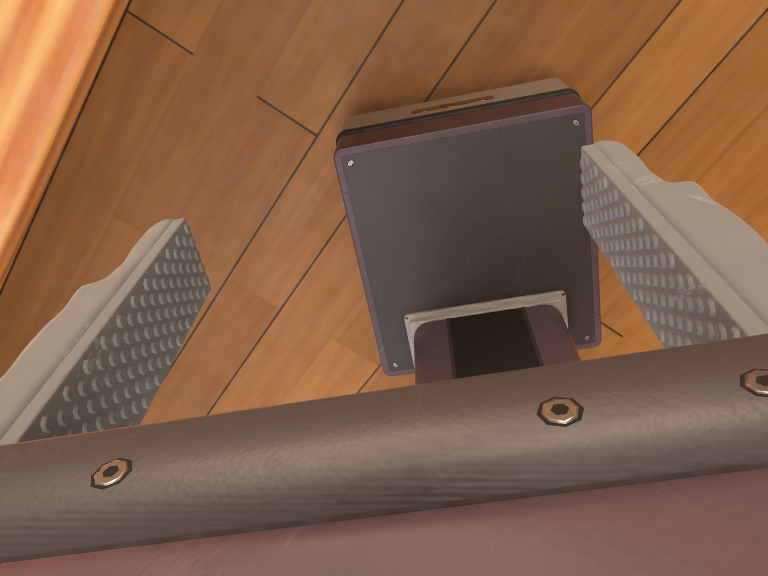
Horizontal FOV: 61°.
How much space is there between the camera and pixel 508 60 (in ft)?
3.765

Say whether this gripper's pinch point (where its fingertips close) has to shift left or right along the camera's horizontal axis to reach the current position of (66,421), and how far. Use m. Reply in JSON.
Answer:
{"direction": "left", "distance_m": 0.057}

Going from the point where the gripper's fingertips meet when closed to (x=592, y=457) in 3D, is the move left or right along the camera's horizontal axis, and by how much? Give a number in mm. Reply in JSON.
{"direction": "right", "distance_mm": 20}

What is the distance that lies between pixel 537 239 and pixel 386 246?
0.245m

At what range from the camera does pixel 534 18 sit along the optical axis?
111.4 centimetres

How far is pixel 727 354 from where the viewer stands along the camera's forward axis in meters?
0.071

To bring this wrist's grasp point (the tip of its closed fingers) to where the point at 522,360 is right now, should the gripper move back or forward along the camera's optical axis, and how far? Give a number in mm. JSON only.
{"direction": "forward", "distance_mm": 768}

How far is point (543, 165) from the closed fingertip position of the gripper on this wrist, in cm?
85.6

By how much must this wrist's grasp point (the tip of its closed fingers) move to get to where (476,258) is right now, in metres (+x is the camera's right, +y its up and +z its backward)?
(0.152, 0.030, -0.879)

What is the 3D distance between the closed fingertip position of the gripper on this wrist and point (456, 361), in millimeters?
816

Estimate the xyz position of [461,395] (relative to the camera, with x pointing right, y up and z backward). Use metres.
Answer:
(0.009, -0.012, -0.074)

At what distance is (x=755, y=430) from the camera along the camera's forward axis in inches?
2.39

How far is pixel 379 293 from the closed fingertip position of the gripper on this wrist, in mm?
915

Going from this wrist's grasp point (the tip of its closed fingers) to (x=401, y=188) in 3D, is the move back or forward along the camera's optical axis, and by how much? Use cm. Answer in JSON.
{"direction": "forward", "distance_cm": 82.6}

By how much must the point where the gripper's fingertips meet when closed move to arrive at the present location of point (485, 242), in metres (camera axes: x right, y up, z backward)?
(0.165, 0.055, -0.865)

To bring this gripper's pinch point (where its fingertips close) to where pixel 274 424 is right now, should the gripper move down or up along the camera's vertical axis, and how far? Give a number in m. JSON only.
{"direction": "down", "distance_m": 0.035}

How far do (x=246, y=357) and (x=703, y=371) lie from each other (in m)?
1.442

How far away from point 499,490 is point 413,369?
3.676ft

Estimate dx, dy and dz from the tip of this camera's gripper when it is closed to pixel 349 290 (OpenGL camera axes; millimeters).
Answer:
(-74, -24, -1189)

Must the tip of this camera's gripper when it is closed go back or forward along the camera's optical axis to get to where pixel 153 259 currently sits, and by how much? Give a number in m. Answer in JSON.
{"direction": "back", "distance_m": 0.024}
